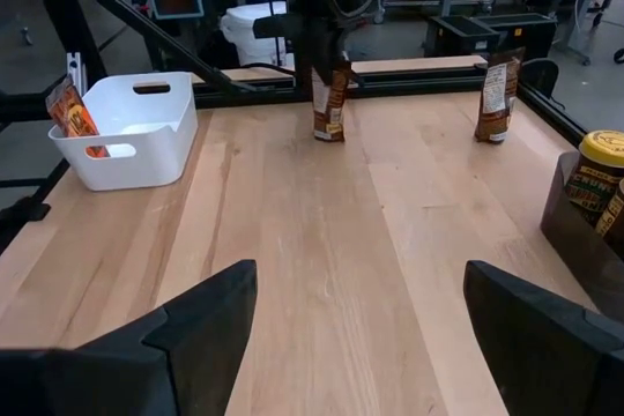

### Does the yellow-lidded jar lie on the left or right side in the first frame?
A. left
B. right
B.

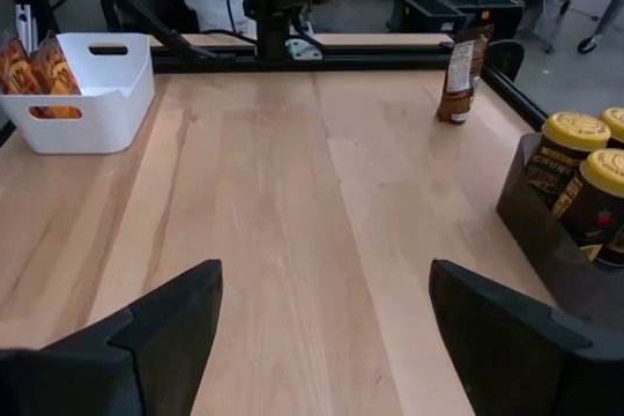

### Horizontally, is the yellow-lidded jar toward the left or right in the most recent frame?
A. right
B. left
A.

